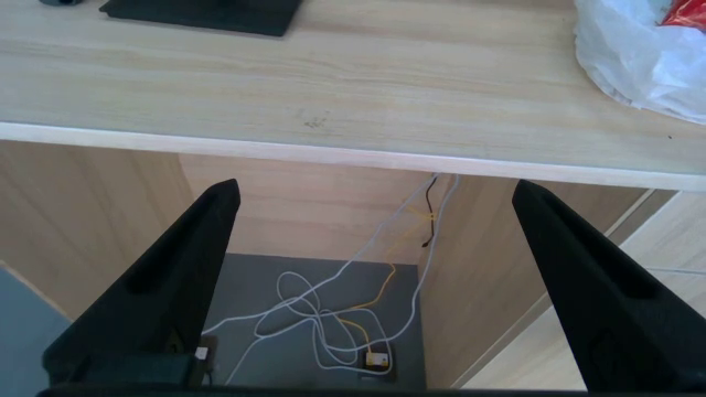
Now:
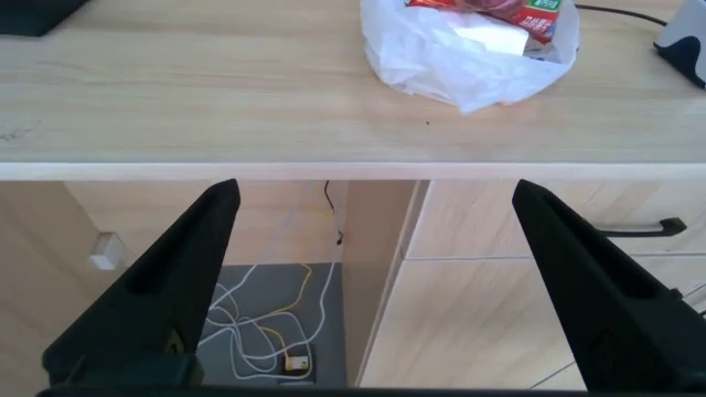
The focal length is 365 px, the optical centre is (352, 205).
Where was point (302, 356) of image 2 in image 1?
[382, 353]
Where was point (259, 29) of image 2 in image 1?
[468, 37]
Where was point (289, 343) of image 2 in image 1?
[372, 339]
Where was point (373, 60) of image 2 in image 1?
[624, 74]
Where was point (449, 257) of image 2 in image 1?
[649, 264]
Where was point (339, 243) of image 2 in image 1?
[424, 246]
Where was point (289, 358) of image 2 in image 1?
[370, 354]
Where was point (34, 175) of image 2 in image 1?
[370, 163]
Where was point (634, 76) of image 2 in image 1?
out of view
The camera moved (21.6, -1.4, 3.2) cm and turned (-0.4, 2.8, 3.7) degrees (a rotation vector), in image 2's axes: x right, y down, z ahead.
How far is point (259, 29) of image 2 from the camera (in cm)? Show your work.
In image 1: (468, 37)
Lens distortion: small
With the camera's turn undone = (468, 37) rotated by (0.4, -2.8, -3.7) degrees = (438, 30)
Shift in x = 438 - 259 = 179 px
Pixels from centre = 438 - 352 = 86 px
Depth = (focal length * move right - pixels from centre * move ahead) / shift = (365 * 21.6 - 86 * 3.2) / 179 = (7884 - 275.2) / 179 = 7608.8 / 179 = 42.5 cm
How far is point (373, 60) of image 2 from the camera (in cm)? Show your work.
In image 1: (624, 74)
Lens distortion: small
With the camera's turn undone = (624, 74) rotated by (0.4, -2.8, -3.7) degrees = (589, 59)
Shift in x = 589 - 373 = 216 px
Pixels from centre = 589 - 352 = 237 px
Depth = (focal length * move right - pixels from centre * move ahead) / shift = (365 * 21.6 - 237 * 3.2) / 216 = (7884 - 758.4) / 216 = 7125.6 / 216 = 33.0 cm
